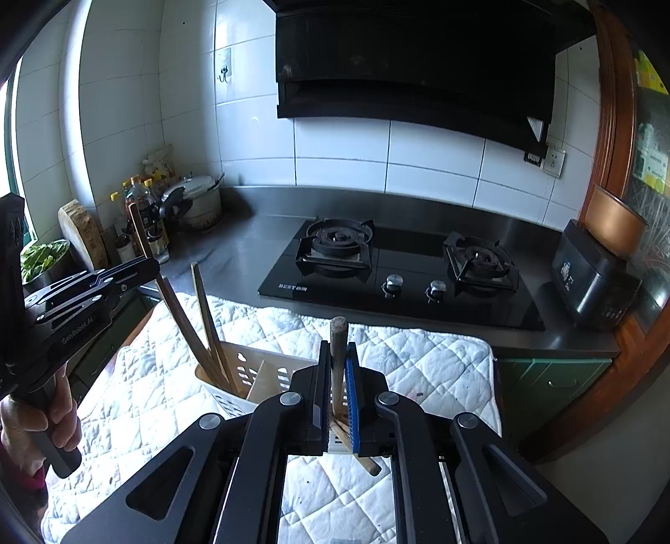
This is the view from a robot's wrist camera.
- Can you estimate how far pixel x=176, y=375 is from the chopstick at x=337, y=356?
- 41.7 cm
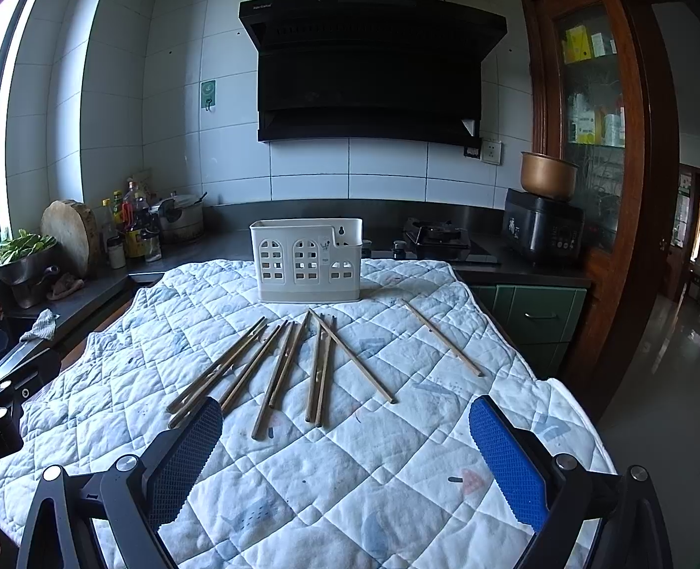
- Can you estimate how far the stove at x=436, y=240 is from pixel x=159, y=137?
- 130.7 cm
